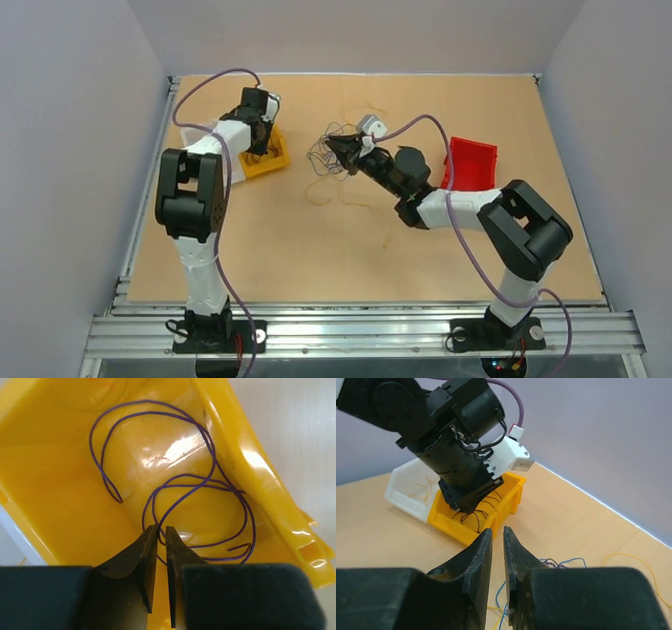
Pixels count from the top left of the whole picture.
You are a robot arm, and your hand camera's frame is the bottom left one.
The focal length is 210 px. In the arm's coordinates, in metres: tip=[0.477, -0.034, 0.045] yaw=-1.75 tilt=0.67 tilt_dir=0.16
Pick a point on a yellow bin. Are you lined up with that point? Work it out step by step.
Yellow bin: pixel (52, 483)
Where the gripper would land, going straight down: (168, 520)
Offset right in the picture ~ -0.062 m
Offset up in the picture ~ 0.036 m
Picture right, in the arm's axes = (cos(yaw), sin(yaw)) = (cos(-1.75), sin(-1.75)) = (-0.178, -0.984)
Picture up, in the arm's axes = (-sin(yaw), cos(yaw)) = (0.984, -0.178)
Move = offset right * picture right + offset up * picture up = -0.062 * (-0.178, -0.984) + 0.036 * (0.984, -0.178) = (0.046, 0.055) m
Target = tip + move = (0.477, -0.034) + (0.046, 0.055) = (0.523, 0.021) m
Length of the move = sqrt(0.046**2 + 0.055**2) = 0.072 m
Lined up (within 0.02 m)? 0.072 >= 0.02, so no
